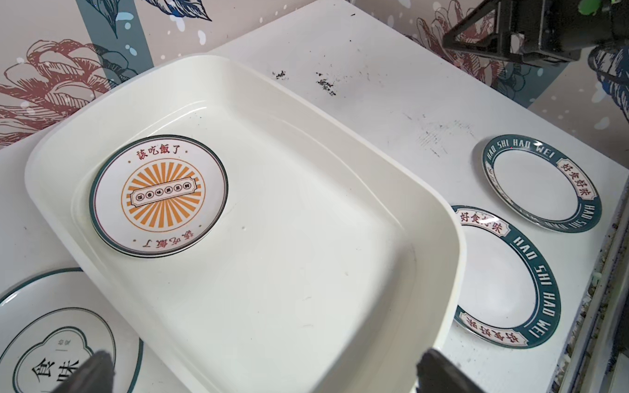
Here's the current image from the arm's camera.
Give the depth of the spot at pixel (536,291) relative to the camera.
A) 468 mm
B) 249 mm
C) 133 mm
A) 468 mm

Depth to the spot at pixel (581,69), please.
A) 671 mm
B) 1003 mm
A) 671 mm

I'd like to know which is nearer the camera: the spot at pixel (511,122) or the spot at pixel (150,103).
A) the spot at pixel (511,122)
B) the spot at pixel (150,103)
B) the spot at pixel (150,103)

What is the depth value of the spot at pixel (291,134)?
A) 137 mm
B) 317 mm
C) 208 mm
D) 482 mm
D) 482 mm

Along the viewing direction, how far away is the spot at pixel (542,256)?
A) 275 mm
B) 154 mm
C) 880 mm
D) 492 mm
D) 492 mm

